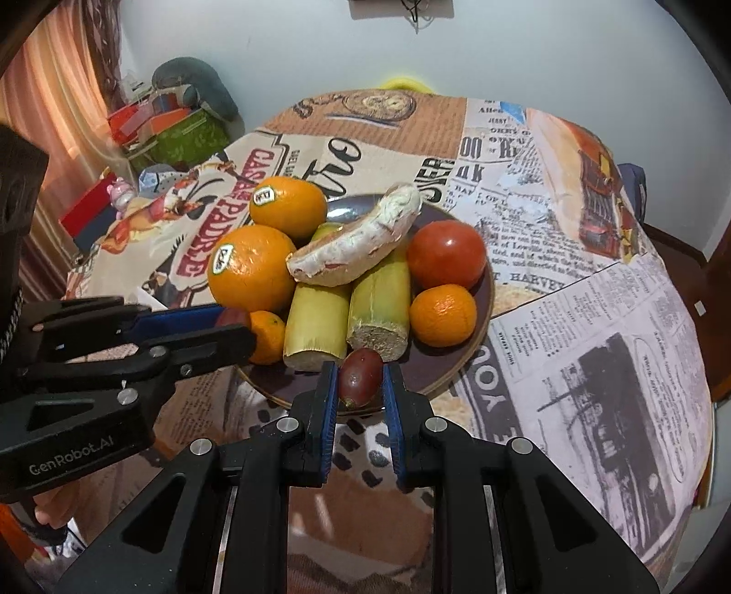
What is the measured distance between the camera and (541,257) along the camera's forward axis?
0.650 feet

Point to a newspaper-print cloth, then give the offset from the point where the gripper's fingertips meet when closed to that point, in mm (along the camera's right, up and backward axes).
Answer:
[570, 320], offset (155, 24, -34)

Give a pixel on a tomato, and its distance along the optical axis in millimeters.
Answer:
[446, 254], 153 millimeters

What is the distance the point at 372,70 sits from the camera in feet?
2.941

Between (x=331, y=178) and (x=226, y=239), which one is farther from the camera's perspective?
(x=331, y=178)

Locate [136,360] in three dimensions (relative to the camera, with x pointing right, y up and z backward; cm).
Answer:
(-7.5, -2.0, -7.3)

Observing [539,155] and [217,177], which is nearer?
[539,155]

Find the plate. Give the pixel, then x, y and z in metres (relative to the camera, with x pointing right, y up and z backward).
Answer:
[433,370], at (0.041, -0.036, -0.144)

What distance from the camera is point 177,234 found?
0.896ft

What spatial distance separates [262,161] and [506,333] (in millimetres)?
386

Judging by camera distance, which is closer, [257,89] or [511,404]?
[511,404]

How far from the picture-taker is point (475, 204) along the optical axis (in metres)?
0.270

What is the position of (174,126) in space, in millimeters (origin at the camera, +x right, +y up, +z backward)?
(-885, 853, -957)

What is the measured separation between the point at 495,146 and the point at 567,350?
31.6 centimetres

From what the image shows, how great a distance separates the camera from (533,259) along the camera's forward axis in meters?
0.199

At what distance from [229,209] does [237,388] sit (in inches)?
8.96

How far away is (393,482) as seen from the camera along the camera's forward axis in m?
0.125

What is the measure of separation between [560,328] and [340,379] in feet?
0.518

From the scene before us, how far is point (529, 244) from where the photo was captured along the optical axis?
211 millimetres

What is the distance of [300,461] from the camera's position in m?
0.067
